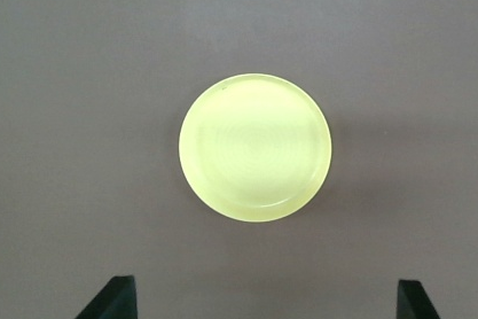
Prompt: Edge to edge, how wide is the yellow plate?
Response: 18.8 centimetres

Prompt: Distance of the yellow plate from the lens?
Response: 55.8 centimetres

